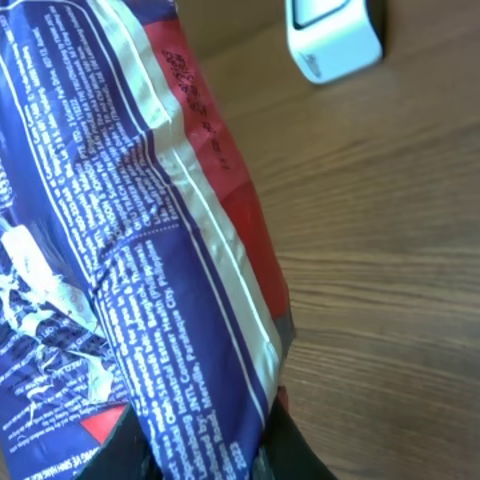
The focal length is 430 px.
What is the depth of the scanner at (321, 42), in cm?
44.3
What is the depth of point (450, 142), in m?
0.360
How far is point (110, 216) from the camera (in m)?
0.071
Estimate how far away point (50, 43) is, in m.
0.078
